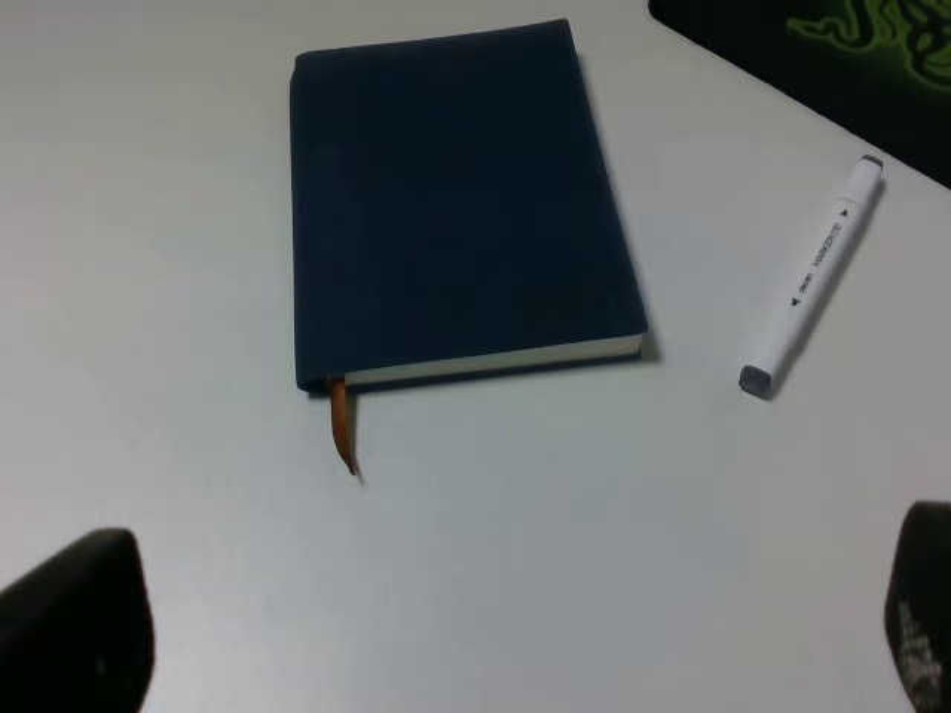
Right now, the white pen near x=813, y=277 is 340 mm from the gripper tips.
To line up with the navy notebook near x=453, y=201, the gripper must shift left.
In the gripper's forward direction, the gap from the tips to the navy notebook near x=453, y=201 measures 332 mm.
